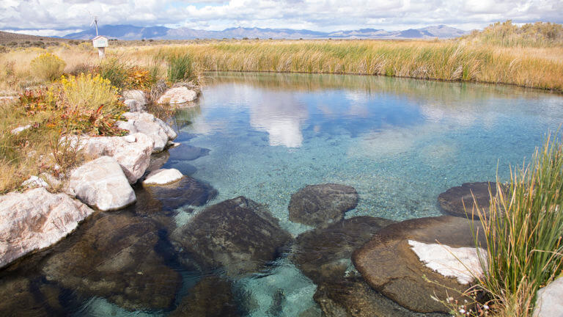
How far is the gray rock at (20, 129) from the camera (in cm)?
489.8
